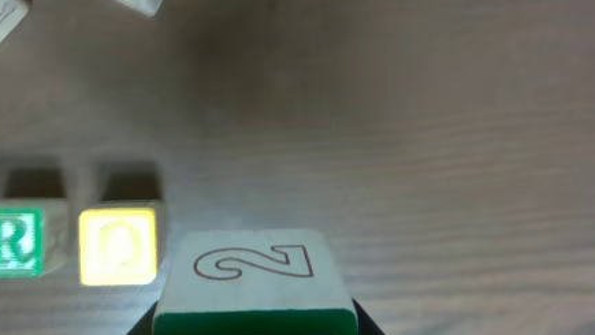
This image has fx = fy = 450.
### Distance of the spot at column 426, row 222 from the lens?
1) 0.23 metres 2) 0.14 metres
1

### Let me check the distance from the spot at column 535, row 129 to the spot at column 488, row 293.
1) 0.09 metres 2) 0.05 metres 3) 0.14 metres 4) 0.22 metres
1

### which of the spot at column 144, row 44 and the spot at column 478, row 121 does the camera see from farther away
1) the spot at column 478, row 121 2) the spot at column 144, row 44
1

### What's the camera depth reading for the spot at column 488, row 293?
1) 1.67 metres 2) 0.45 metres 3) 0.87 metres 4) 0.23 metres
4

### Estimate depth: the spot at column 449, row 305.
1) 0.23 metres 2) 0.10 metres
1

